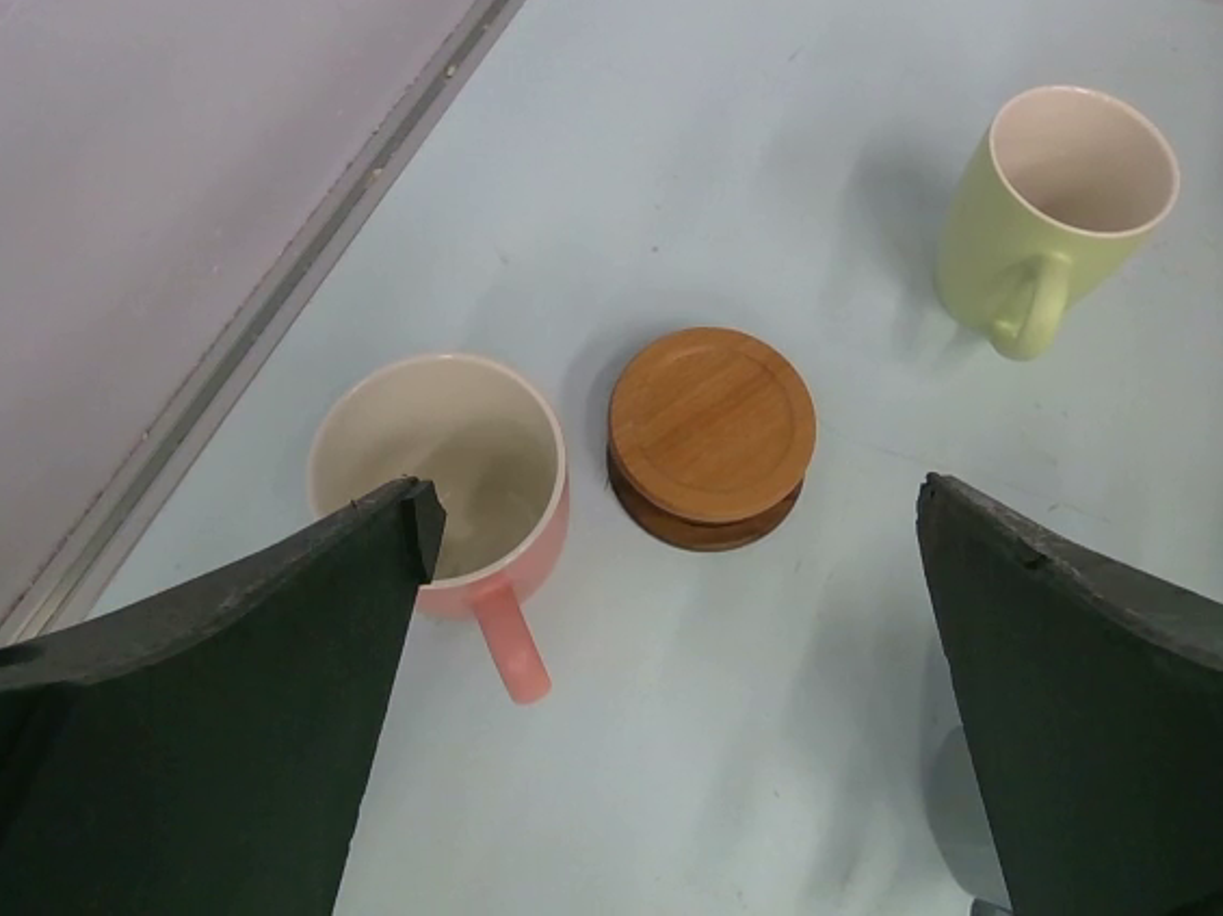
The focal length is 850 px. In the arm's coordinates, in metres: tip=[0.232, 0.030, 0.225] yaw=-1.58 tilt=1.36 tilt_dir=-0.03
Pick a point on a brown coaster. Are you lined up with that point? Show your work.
Brown coaster: pixel (713, 423)
Spot straight below the gripper: (648, 695)
Offset right in the picture ≈ 0.027 m
Offset up in the picture ≈ 0.106 m
Picture right, in the arm's axes = (cos(yaw), sin(yaw)) = (cos(-1.58), sin(-1.58)) = (-0.009, -1.000)
Picture up, in the arm's axes = (-sin(yaw), cos(yaw)) = (1.000, -0.009)
Move = offset right × picture right + offset up × picture up = 0.027 × (-0.009, -1.000) + 0.106 × (1.000, -0.009) = (0.106, -0.028) m
Target = tip + move = (0.232, 0.030) + (0.106, -0.028) = (0.338, 0.002) m
Length of the move = √(0.106² + (-0.028)²) = 0.110 m
Lined up (within 0.02 m)? 0.110 ≥ 0.02, so no
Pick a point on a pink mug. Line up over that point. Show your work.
Pink mug: pixel (449, 419)
Spot straight below the gripper: (648, 695)
Offset right in the picture ≈ -0.076 m
Offset up in the picture ≈ 0.087 m
Picture right, in the arm's axes = (cos(yaw), sin(yaw)) = (cos(-1.58), sin(-1.58)) = (-0.009, -1.000)
Picture up, in the arm's axes = (-sin(yaw), cos(yaw)) = (1.000, -0.009)
Move = offset right × picture right + offset up × picture up = -0.076 × (-0.009, -1.000) + 0.087 × (1.000, -0.009) = (0.088, 0.075) m
Target = tip + move = (0.232, 0.030) + (0.088, 0.075) = (0.320, 0.105) m
Length of the move = √(0.088² + 0.075²) = 0.116 m
Lined up to begin with (within 0.02 m)? 0.116 ≥ 0.02, so no
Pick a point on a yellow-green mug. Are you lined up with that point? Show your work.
Yellow-green mug: pixel (1070, 180)
Spot straight below the gripper: (648, 695)
Offset right in the picture ≈ 0.194 m
Offset up in the picture ≈ 0.216 m
Picture right, in the arm's axes = (cos(yaw), sin(yaw)) = (cos(-1.58), sin(-1.58)) = (-0.009, -1.000)
Picture up, in the arm's axes = (-sin(yaw), cos(yaw)) = (1.000, -0.009)
Move = offset right × picture right + offset up × picture up = 0.194 × (-0.009, -1.000) + 0.216 × (1.000, -0.009) = (0.214, -0.196) m
Target = tip + move = (0.232, 0.030) + (0.214, -0.196) = (0.446, -0.166) m
Length of the move = √(0.214² + (-0.196)²) = 0.290 m
Lined up (within 0.02 m)? 0.290 ≥ 0.02, so no
